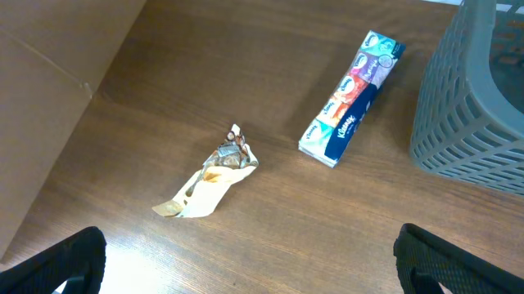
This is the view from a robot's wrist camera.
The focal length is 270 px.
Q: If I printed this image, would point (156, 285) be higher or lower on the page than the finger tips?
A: lower
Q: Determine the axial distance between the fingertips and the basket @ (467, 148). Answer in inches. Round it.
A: 8 in
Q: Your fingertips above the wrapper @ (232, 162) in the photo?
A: no
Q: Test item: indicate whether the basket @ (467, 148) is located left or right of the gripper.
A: right
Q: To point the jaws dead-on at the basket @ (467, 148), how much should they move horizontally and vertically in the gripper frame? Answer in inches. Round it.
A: 9 in right, then 2 in down
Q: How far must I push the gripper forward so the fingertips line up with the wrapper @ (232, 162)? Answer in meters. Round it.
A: 0.32 m
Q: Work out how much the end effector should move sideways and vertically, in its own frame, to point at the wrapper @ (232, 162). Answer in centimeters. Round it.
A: 5 cm left, then 15 cm down
